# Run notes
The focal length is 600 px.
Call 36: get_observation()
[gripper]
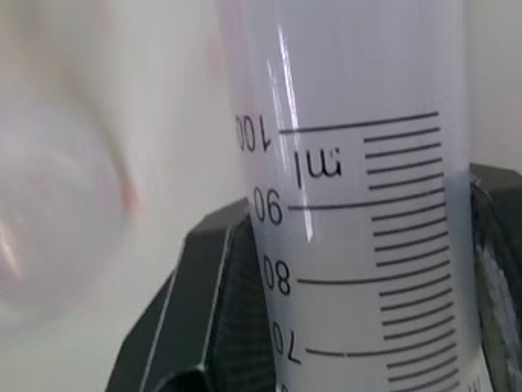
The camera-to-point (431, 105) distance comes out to 7.6 centimetres.
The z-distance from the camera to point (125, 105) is 15.3 centimetres.
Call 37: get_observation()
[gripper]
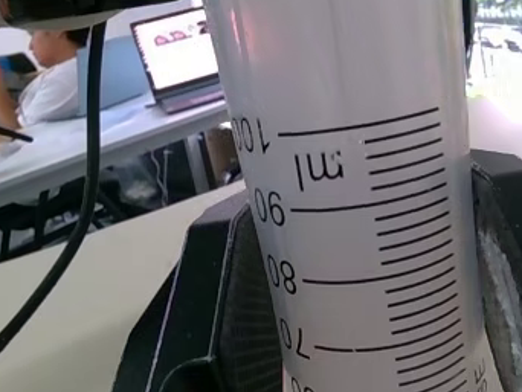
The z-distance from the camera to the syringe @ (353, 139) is 7.2 centimetres.
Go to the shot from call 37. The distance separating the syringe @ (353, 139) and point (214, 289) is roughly 2.4 centimetres.
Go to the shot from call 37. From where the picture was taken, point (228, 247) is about 7.8 centimetres away.
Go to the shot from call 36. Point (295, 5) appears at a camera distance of 7.5 centimetres.
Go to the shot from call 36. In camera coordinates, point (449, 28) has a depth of 7.7 centimetres.
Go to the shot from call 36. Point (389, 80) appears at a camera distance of 7.4 centimetres.
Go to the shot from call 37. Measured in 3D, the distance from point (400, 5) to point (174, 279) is 4.2 centimetres.
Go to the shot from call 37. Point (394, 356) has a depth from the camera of 8.1 centimetres.
